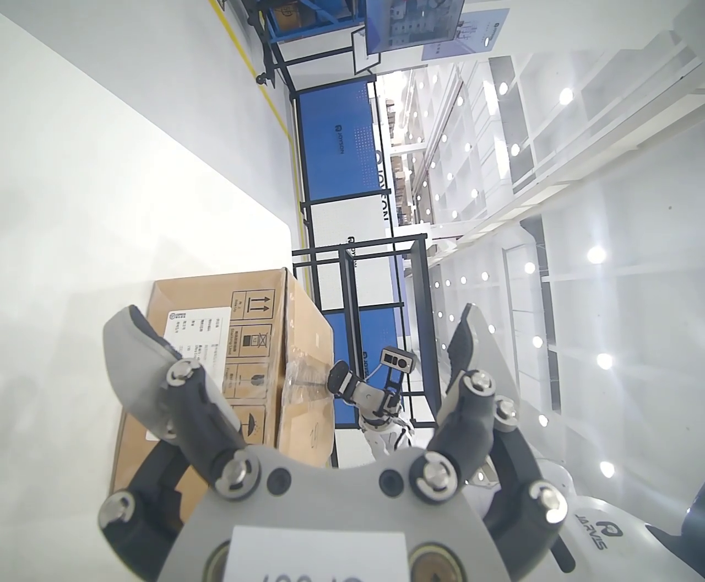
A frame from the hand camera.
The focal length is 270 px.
Input: At what distance from the camera does point 565,260 appear? Tell me briefly.
Output: The distance from the camera to point 565,260 is 401 cm.
Input: At what distance from the camera does point 389,316 appear? Tell me briefly.
Output: The distance from the camera to point 389,316 is 315 cm.
Input: At what distance from the camera does point 608,378 appear? Tell me briefly.
Output: The distance from the camera to point 608,378 is 363 cm.
Input: At what distance from the camera does point 541,111 appear? Tell me briefly.
Output: The distance from the camera to point 541,111 is 345 cm.
Input: At what distance from the camera does point 465,151 appear? Tell me briefly.
Output: The distance from the camera to point 465,151 is 447 cm.
Input: At what distance from the camera does point 284,71 appear? Tell me briefly.
Output: The distance from the camera to point 284,71 is 286 cm.
Input: Need depth of point 243,43 from the camera. Tell me briefly.
Output: Relative to the camera, point 243,43 sits at a depth of 203 cm.
Input: how far is it point 608,378 to point 465,151
Tell me briefly.
Output: A straight line from point 608,378 to point 465,151 would be 422 cm long.
